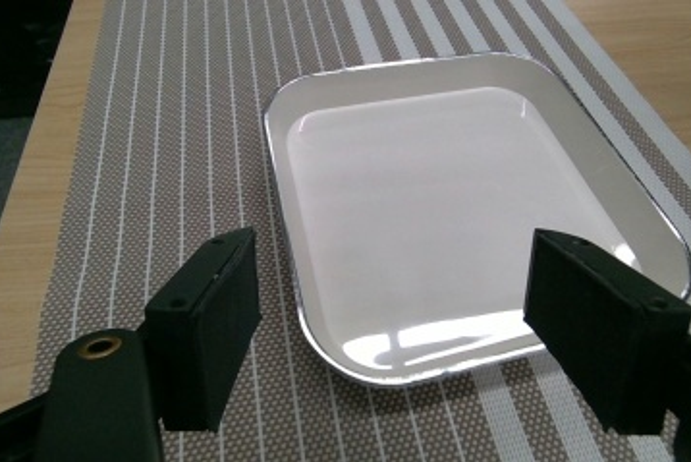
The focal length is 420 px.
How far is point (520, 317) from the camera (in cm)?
16.2
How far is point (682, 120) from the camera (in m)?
0.23
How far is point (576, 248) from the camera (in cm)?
8.4
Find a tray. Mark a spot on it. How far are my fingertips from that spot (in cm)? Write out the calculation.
Where the fingertips would meet: pixel (392, 260), depth ≈ 11.4 cm
Tray: pixel (450, 203), depth ≈ 19.0 cm
Forward = object depth - fingertip depth = 19.0 - 11.4 = 7.6 cm
Right of the fingertips ≈ 3.3 cm
Down from the fingertips ≈ -2.0 cm
Distance = √(forward² + right² + down²) = √(7.6² + 3.3² + (-2.0)²) = 8.5 cm
